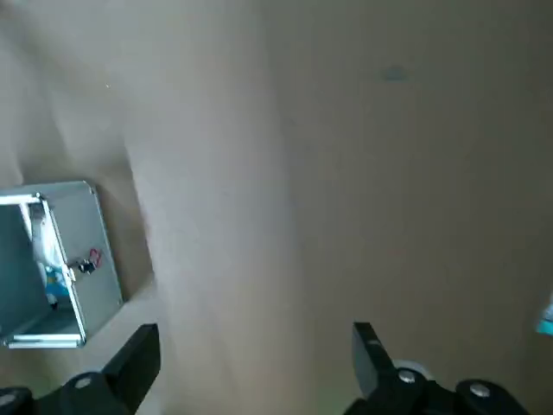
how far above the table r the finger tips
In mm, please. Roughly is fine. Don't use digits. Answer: Three hundred ninety-six millimetres.
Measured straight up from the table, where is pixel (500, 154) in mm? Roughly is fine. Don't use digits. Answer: Zero millimetres.
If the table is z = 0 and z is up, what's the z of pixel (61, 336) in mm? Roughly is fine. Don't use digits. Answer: One hundred nine millimetres.
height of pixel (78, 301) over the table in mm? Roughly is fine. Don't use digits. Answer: One hundred thirteen millimetres.
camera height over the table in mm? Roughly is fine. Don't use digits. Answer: Five hundred twenty-nine millimetres.
